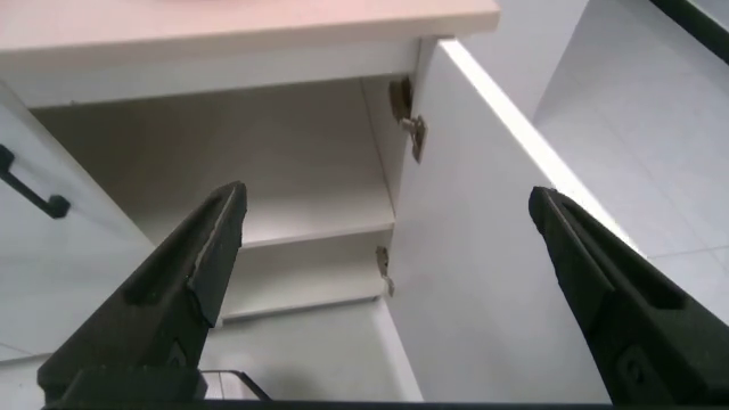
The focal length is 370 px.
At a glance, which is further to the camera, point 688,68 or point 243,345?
point 688,68

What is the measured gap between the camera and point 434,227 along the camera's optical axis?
47.3 cm

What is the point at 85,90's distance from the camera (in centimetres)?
32.6

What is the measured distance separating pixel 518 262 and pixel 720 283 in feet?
3.89

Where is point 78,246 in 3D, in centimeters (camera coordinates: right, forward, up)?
(-41.5, 53.8, -6.4)

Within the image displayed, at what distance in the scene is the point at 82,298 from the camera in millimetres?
698

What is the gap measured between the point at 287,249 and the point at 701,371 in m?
0.88

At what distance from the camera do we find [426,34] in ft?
1.12

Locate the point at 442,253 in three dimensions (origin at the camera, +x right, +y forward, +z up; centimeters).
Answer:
(10.0, 46.7, -6.3)

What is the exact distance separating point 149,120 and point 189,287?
30.41 inches

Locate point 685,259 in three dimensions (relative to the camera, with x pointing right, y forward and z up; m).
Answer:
(0.958, 1.092, -0.168)

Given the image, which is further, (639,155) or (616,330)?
(639,155)

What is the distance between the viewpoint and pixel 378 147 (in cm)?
71.7

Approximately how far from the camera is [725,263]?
108.1cm

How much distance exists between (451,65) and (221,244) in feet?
0.96

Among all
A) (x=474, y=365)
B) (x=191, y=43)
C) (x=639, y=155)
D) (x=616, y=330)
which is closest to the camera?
(x=616, y=330)

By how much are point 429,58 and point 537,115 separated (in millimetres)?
1183

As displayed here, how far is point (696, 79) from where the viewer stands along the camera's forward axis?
4.971 ft

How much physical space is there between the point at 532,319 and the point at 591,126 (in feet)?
4.38

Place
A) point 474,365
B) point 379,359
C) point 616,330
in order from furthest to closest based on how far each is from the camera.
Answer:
point 379,359 → point 474,365 → point 616,330

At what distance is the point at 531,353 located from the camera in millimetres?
318

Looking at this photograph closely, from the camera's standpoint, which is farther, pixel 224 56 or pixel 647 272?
pixel 224 56

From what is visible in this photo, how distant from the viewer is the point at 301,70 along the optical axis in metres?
0.35
